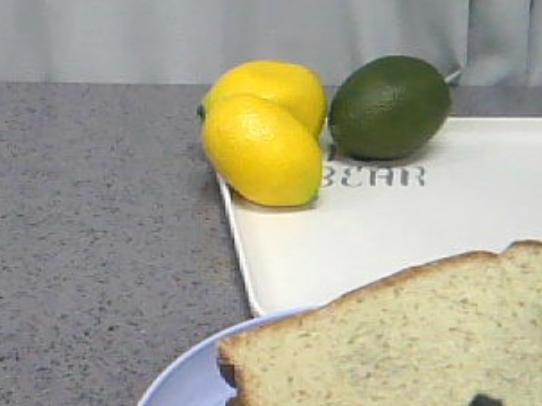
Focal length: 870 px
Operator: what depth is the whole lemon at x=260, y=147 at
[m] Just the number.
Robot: 0.512
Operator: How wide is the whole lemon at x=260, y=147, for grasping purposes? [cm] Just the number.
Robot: 5.2
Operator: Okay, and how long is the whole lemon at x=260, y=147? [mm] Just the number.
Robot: 81
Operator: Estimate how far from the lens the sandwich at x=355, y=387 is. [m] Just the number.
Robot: 0.304
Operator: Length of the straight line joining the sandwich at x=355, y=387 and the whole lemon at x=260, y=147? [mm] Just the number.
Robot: 241
